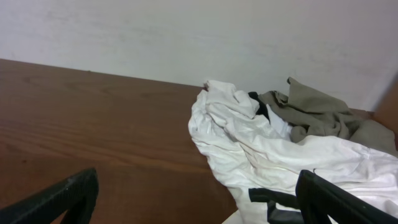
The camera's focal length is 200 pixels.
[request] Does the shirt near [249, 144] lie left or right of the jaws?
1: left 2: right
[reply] 2
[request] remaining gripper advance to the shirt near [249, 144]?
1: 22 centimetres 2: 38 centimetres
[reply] 1
